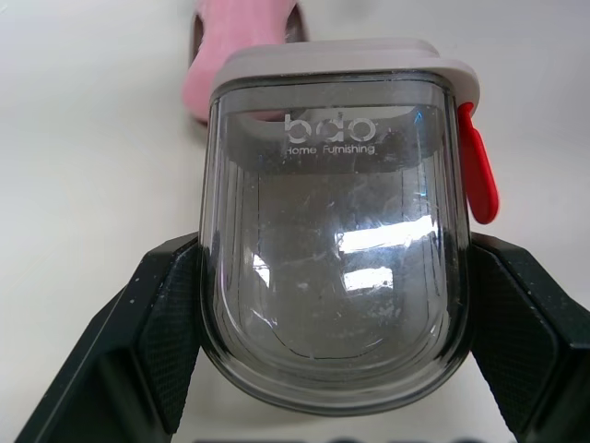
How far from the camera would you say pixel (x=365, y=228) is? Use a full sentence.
In this image, the depth of pixel (x=365, y=228) is roughly 8.4 centimeters.
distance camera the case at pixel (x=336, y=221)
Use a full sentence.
In this image, the depth of the case at pixel (x=336, y=221) is roughly 8.5 centimeters.
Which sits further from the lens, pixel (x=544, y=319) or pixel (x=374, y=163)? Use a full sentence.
Comparing how far pixel (x=374, y=163) and pixel (x=544, y=319) are from the camera, the farther is pixel (x=374, y=163).
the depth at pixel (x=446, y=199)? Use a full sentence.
The z-distance from the camera to pixel (x=446, y=199) is 8.6 centimeters.
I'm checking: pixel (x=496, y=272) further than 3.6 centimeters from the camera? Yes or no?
Yes.
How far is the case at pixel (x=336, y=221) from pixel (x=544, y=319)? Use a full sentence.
The distance of the case at pixel (x=336, y=221) from pixel (x=544, y=319) is about 4.4 centimeters.
